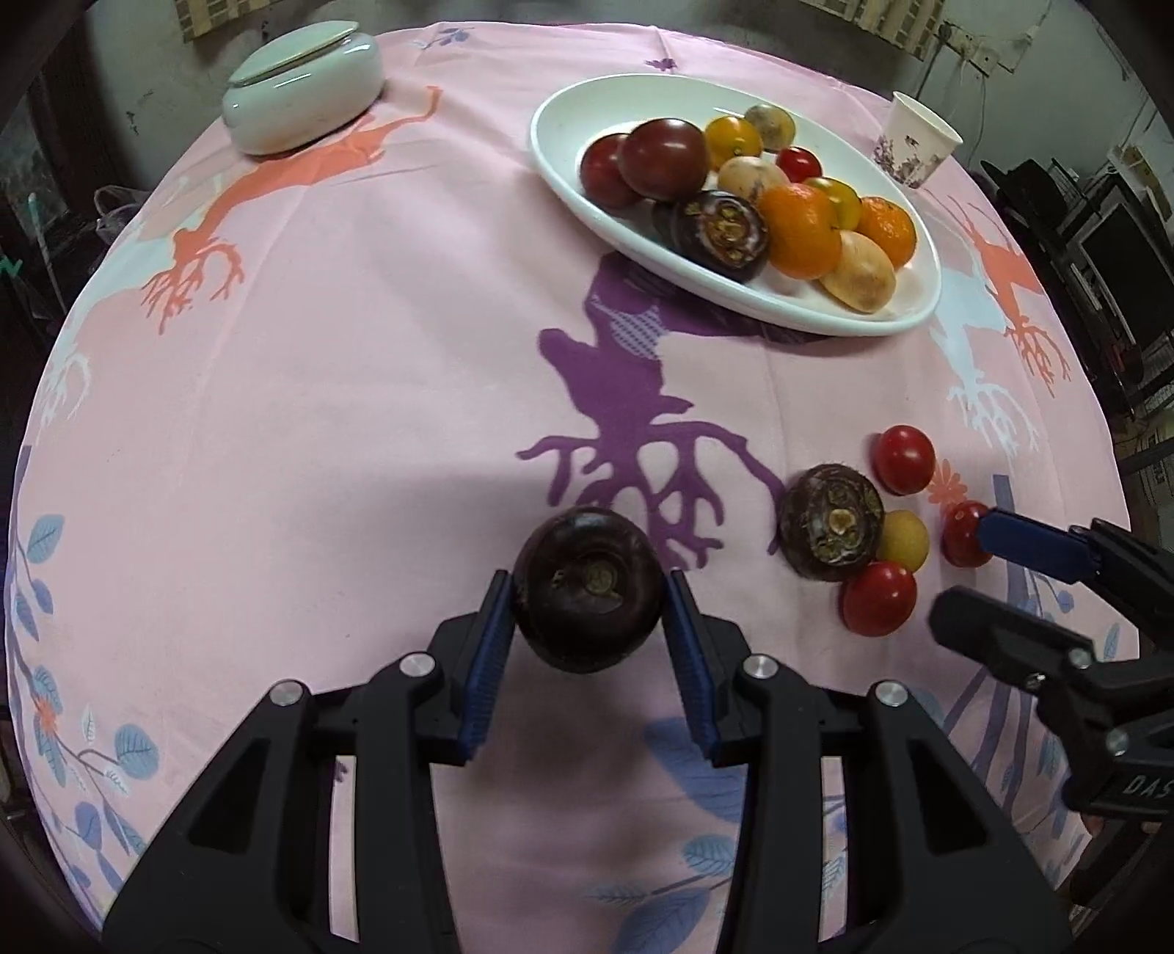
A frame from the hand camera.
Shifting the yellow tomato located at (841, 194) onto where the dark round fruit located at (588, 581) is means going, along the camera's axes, 137 mm left, 175 mm down and 71 mm back.
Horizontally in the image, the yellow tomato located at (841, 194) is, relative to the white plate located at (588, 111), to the right.
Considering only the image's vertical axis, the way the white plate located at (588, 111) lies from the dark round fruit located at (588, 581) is up.
